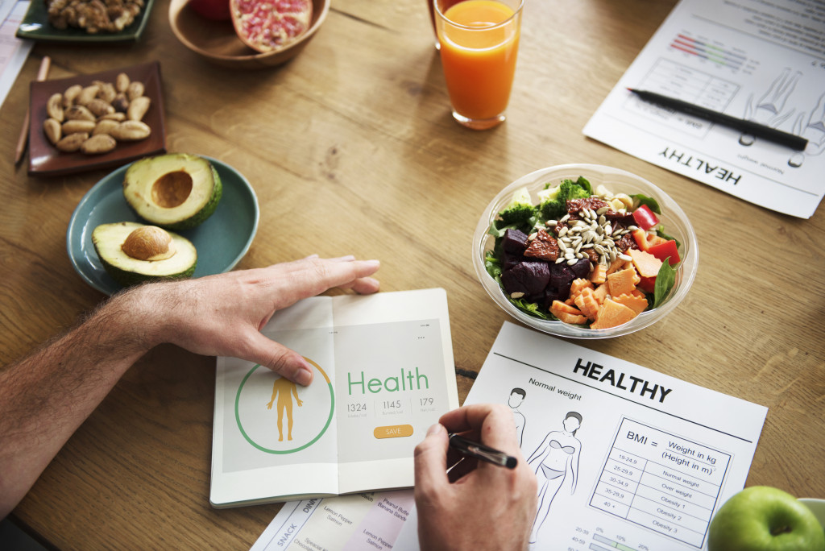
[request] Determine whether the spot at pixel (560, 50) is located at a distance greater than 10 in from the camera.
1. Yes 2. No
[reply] 1
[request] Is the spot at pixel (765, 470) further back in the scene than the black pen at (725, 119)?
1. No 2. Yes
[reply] 1
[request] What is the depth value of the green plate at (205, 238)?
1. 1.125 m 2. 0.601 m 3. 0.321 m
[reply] 2
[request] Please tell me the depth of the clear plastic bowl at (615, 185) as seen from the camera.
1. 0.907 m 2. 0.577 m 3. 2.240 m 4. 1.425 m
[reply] 2
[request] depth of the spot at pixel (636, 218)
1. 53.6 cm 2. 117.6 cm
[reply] 1
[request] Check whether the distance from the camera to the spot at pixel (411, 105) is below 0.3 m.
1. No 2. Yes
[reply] 1
